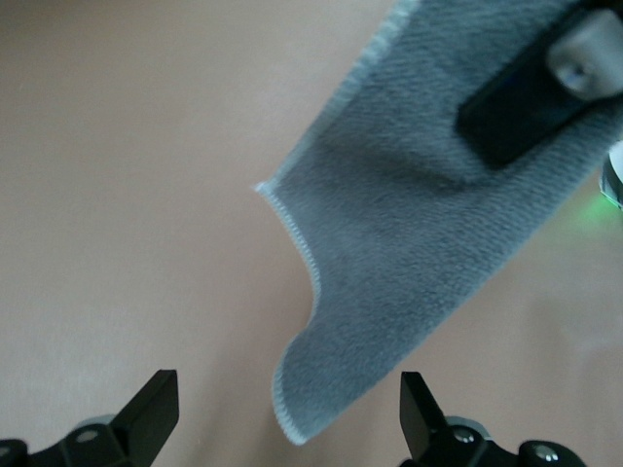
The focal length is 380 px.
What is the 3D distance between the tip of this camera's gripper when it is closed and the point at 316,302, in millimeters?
36

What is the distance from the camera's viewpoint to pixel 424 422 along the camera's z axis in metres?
0.114

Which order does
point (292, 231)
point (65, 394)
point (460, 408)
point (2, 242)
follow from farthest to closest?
point (460, 408), point (2, 242), point (65, 394), point (292, 231)

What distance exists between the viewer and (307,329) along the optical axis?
165 mm

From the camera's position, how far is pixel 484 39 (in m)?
0.102

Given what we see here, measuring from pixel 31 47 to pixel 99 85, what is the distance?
75mm

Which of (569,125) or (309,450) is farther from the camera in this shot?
(309,450)

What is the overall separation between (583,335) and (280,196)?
556 millimetres

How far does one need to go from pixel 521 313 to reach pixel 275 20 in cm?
54.4

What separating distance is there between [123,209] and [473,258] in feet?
1.128

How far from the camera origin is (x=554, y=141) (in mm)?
105

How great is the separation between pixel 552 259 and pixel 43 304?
643mm

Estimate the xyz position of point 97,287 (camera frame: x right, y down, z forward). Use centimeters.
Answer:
(-19.2, 4.4, 33.2)

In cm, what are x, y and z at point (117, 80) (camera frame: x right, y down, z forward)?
(-22.2, -17.7, 42.1)

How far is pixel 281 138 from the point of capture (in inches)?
18.59

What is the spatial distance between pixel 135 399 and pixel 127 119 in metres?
0.365

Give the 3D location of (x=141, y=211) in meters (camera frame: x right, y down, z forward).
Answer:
(-0.171, -0.026, 0.372)

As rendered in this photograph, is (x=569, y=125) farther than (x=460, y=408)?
No

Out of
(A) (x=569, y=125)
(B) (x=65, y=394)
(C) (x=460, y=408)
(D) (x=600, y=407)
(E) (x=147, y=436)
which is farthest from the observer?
(D) (x=600, y=407)

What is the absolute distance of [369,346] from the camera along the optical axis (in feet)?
0.456

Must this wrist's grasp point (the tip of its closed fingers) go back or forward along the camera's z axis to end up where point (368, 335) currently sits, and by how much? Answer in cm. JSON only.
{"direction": "back", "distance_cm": 2.4}

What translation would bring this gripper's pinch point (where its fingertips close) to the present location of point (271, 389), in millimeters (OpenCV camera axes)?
(-30, 80, 187)

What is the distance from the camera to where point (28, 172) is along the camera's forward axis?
13.70 inches

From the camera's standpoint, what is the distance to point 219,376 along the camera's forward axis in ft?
1.114

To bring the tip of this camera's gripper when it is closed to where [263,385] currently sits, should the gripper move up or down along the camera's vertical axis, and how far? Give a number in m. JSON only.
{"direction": "down", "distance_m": 0.075}

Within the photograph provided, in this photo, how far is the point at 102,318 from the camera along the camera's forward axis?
323 mm
